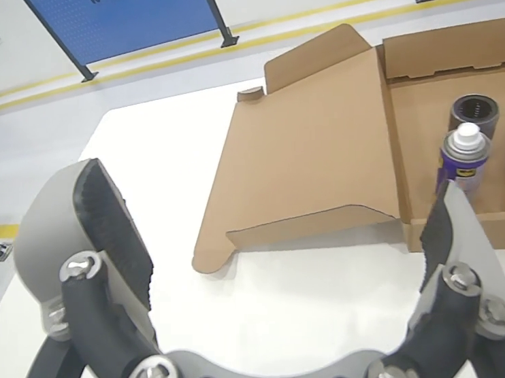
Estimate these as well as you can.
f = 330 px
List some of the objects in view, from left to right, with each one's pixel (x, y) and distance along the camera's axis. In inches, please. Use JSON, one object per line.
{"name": "purple spray can", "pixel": [465, 151], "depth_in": 11.9}
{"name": "black cylinder", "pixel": [481, 110], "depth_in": 14.9}

